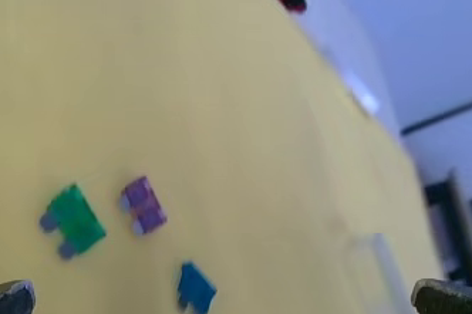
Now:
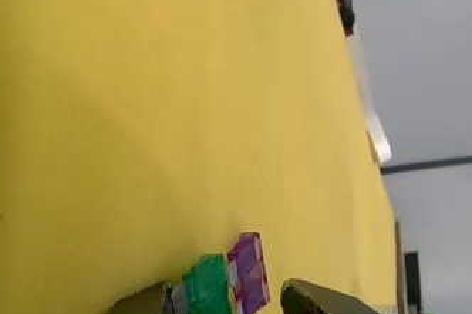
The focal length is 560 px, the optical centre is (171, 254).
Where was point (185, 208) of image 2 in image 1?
[70, 165]
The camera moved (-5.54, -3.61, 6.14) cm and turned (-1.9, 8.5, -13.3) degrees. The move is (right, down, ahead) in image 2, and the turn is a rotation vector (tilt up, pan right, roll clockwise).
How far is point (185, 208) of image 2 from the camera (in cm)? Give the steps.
Same point in image 1: (70, 165)
Lens distortion: small
Corrected for the turn = (70, 165) rotated by (1.9, -8.5, 13.3) degrees = (8, 111)
Parallax in x = 8 − 185 = -177 px
Pixels from centre = 8 − 171 = -163 px
Depth = (focal length × move right − pixels from centre × move ahead) / parallax = (560 × (-5.54) − (-163) × 6.14) / (-177) = (-3102.4 − (-1000.82)) / (-177) = -2101.58 / (-177) = 11.9 cm
